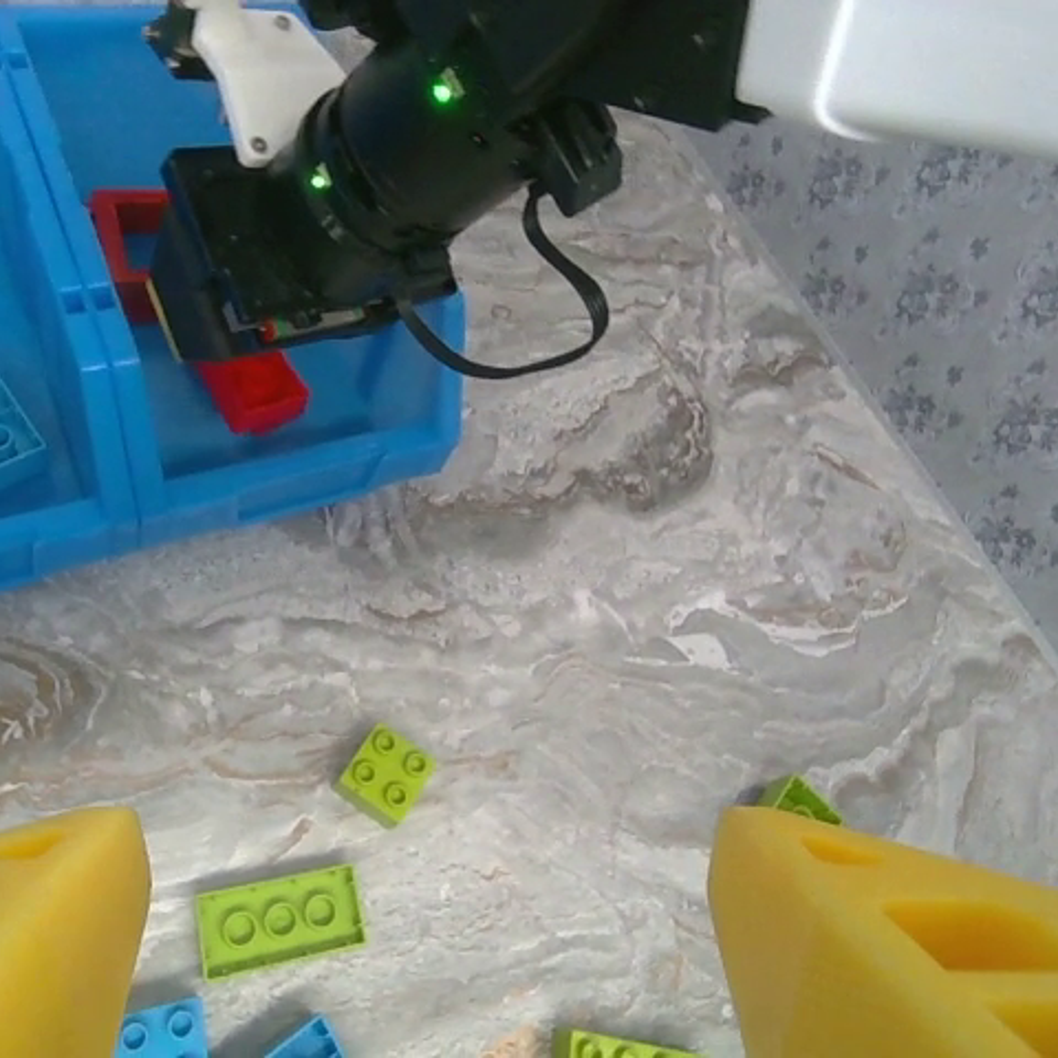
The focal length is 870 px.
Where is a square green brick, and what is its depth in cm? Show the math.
Position in the image: (386, 772)
Endpoints: (364, 809), (409, 741)
Size in pixels = sqrt((409 - 364)^2 + (809 - 741)^2) = 82 px
True size: about 3.4 cm
Depth = focal length * true size / size in pixels = 870 * 3.4 / 82 = 36.1 cm
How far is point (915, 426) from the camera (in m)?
0.644
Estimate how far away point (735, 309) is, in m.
0.596
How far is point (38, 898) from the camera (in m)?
0.070
